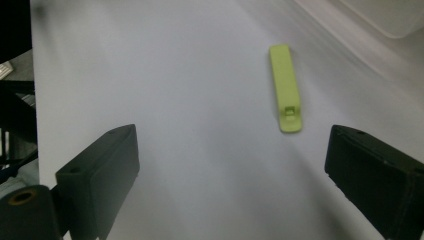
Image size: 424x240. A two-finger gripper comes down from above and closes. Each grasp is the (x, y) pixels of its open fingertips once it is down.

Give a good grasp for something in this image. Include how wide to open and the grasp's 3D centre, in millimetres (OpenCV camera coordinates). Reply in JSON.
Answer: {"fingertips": [[257, 88], [311, 81]], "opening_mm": 35, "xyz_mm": [49, -23, 148]}

